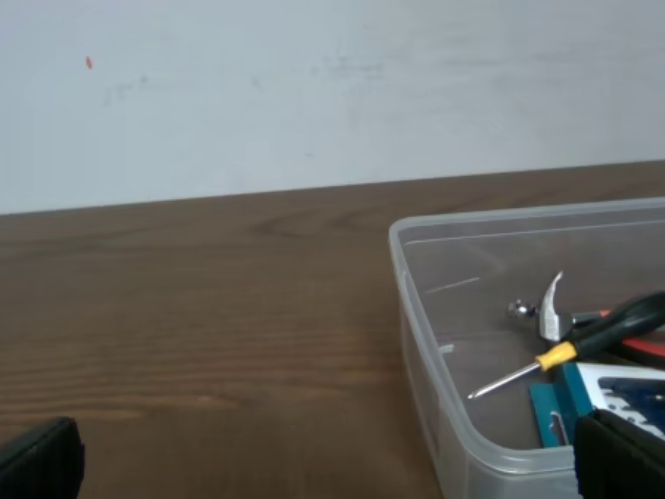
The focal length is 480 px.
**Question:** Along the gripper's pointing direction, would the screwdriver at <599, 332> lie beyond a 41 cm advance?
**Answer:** No

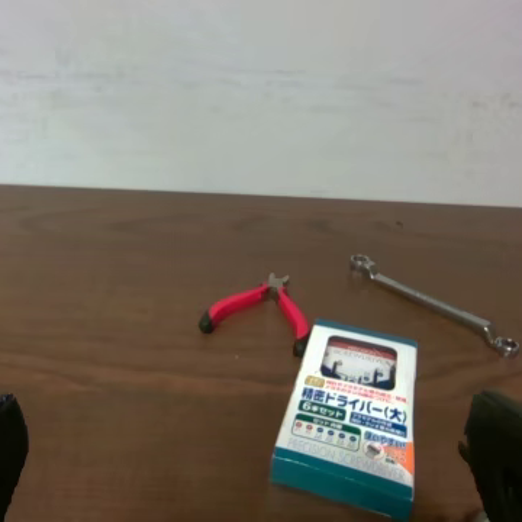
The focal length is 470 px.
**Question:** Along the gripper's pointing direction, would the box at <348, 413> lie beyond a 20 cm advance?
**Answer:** No

